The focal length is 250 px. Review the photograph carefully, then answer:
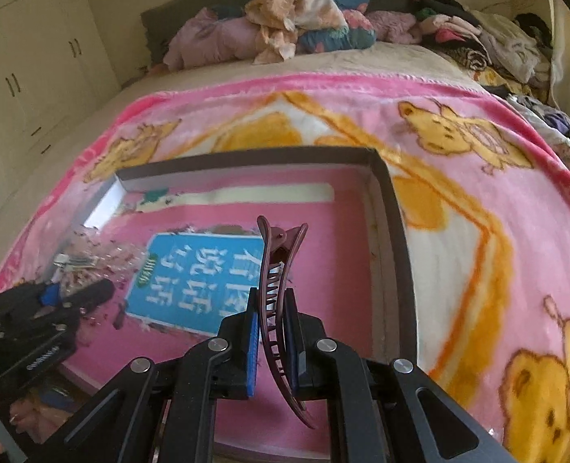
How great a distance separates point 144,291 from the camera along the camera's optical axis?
0.571ft

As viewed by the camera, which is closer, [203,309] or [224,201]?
[203,309]

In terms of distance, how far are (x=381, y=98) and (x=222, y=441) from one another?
480mm

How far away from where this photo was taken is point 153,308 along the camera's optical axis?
16.3cm

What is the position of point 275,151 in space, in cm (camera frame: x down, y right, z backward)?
(-7.4, -0.9, -22.3)

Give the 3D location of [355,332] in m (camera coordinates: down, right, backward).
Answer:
(0.061, 0.044, -0.140)

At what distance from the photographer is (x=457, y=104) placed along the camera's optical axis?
13.35 inches

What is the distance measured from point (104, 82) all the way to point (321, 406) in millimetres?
2996

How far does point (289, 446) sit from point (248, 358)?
8.2 cm

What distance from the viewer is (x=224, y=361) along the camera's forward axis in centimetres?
7.0

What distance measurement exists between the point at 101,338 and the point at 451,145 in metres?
0.426

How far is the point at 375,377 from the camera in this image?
6.5 centimetres

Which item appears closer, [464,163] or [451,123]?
[464,163]

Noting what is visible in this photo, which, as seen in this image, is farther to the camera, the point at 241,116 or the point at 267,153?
the point at 241,116

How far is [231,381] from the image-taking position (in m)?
0.062

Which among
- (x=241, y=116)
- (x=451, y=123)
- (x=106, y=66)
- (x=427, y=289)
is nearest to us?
(x=427, y=289)

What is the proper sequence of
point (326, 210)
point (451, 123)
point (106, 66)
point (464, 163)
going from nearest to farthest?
point (326, 210) < point (464, 163) < point (451, 123) < point (106, 66)

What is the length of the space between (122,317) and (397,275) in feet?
0.659

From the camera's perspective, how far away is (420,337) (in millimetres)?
131

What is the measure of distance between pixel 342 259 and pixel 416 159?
0.161m

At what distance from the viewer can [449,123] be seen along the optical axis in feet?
0.967

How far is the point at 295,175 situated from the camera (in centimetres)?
23.0

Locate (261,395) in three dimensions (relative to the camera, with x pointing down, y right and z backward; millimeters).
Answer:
(94, -12, -120)
